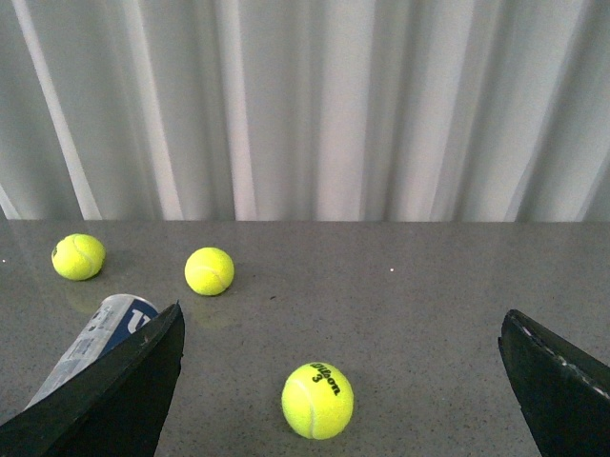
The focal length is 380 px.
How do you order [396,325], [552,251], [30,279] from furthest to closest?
[552,251] > [30,279] > [396,325]

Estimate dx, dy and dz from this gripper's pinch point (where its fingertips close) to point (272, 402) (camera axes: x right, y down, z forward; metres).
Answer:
(-0.042, 0.153, 0.291)

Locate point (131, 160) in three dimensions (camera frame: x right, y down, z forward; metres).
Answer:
(-0.324, -0.135, 0.701)

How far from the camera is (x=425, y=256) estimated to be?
633 millimetres

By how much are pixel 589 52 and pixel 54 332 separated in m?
0.892

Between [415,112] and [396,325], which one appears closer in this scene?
[396,325]

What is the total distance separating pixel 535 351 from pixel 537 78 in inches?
26.80

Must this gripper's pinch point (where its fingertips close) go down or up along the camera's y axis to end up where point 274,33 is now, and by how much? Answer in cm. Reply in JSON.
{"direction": "up", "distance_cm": 32.8}

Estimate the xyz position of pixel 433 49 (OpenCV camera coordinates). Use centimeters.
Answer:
(20.2, -29.1, 59.5)

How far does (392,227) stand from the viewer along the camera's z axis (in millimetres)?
718

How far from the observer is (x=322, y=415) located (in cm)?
33.3

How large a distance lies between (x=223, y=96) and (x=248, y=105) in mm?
49

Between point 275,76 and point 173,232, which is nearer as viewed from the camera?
point 275,76

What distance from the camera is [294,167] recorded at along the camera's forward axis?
71.0 centimetres

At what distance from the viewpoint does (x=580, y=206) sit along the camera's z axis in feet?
2.395

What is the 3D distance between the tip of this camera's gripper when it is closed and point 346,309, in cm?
42.7

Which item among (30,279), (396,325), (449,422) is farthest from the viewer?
(30,279)

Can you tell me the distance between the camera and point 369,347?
46.0cm

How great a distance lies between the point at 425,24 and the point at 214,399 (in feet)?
1.974

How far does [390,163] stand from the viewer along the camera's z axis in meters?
0.718

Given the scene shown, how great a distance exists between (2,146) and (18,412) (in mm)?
474

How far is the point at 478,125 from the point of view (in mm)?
680

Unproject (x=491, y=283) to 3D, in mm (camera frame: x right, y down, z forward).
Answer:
(283, 76, 575)

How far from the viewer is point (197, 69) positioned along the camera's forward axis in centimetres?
61.5

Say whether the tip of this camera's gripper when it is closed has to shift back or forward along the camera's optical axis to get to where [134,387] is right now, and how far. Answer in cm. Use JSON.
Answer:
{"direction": "back", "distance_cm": 2.4}

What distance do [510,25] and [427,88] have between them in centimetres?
15.3

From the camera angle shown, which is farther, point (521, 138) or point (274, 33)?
point (521, 138)
